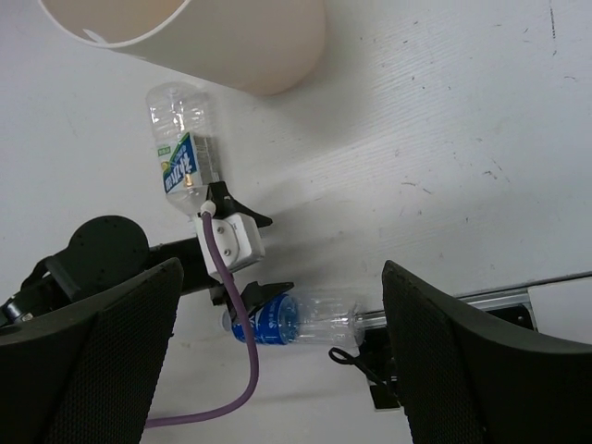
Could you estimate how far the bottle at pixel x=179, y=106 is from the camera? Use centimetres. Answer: roughly 50.9 centimetres
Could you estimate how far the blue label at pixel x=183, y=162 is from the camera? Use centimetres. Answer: roughly 46.3 centimetres
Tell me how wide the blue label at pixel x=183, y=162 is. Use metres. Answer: roughly 0.037 metres
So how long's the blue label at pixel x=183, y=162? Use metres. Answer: roughly 0.069 metres
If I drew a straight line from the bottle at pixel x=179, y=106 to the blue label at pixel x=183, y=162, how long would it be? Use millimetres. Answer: roughly 101 millimetres
